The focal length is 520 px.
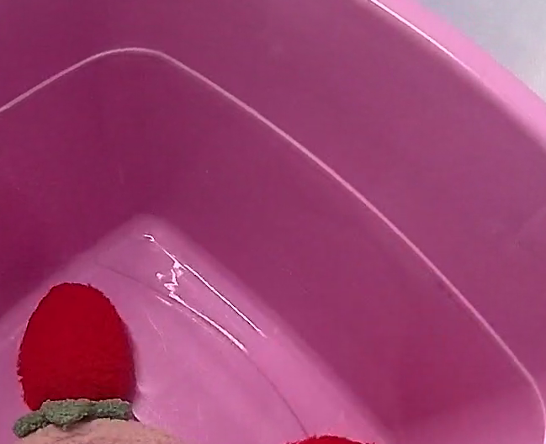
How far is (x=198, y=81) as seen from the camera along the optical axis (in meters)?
0.19

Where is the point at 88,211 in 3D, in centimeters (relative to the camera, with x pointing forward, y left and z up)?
(24.5, 9.0, 0.8)

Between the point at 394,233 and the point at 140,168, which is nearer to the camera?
the point at 394,233

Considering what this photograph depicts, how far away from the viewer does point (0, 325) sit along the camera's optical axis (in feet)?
0.78

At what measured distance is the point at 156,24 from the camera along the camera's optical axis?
176mm

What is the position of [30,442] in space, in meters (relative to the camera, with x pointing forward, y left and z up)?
(0.195, 0.108, -0.092)

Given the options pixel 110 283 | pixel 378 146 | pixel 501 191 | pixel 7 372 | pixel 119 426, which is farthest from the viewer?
pixel 110 283

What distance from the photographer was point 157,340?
25.3 cm

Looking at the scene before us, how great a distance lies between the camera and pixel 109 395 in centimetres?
21.7

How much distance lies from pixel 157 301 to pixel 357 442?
124 millimetres

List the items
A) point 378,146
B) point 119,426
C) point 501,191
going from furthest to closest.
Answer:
point 119,426, point 378,146, point 501,191

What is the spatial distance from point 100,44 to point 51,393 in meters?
0.15

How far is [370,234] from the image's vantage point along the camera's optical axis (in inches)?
6.82

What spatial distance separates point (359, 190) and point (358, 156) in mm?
13

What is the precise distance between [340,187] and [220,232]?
8.8 cm

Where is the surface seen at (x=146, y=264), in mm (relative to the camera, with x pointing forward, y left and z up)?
(271, 67, -21)

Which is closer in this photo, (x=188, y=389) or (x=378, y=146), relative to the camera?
(x=378, y=146)

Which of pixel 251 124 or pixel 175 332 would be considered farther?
pixel 175 332

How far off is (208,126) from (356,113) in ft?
0.23

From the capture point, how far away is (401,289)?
17.7 cm

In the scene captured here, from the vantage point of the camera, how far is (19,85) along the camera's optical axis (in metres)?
0.17

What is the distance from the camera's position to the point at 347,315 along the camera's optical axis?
20.9cm

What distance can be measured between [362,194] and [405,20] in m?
0.06
